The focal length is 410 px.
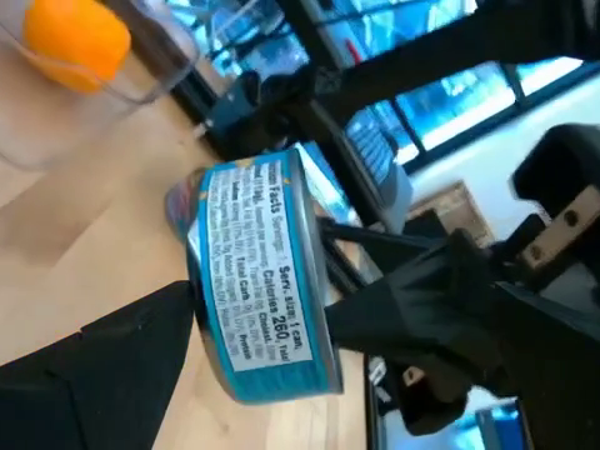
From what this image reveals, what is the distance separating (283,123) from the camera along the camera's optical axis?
20.61 inches

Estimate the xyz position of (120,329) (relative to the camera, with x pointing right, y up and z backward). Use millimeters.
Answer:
(-34, -20, -76)

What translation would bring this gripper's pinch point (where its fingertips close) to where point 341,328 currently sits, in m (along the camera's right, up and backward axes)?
(0.010, -0.029, -0.083)

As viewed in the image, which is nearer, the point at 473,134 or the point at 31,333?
the point at 31,333

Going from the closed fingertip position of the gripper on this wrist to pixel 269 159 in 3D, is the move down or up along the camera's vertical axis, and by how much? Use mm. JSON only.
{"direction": "up", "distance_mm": 40}

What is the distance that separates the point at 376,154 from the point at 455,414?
87.2 cm

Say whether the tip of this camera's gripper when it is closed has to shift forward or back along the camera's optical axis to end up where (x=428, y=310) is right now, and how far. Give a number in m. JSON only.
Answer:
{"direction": "forward", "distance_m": 0.085}

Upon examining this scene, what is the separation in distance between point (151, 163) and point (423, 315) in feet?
1.082

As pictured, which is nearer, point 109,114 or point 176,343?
point 176,343

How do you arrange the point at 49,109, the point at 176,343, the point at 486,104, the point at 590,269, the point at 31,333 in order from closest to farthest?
1. the point at 176,343
2. the point at 590,269
3. the point at 31,333
4. the point at 49,109
5. the point at 486,104

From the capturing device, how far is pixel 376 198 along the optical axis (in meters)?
0.877

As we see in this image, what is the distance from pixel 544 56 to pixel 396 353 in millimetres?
322

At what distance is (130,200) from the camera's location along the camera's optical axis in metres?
0.369

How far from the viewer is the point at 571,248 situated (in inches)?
6.51

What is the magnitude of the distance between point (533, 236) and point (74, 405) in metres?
0.189

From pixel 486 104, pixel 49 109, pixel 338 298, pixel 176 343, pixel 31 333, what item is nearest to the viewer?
pixel 176 343

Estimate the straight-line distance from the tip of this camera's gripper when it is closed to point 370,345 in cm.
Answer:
9.8

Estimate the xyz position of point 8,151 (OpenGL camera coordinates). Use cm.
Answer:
(-20.9, 5.2, -28.7)

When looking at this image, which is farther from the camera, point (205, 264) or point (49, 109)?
point (49, 109)

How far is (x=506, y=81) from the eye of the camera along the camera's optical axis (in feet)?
10.253

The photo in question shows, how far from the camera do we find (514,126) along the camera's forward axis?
3151 mm

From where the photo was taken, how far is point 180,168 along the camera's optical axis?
0.460 metres

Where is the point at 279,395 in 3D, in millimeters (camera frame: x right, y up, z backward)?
(-6, -51, -120)

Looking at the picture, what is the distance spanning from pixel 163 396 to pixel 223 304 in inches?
1.10

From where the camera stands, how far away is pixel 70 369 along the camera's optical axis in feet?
0.202

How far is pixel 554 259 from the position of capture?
171 millimetres

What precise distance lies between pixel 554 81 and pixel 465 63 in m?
3.273
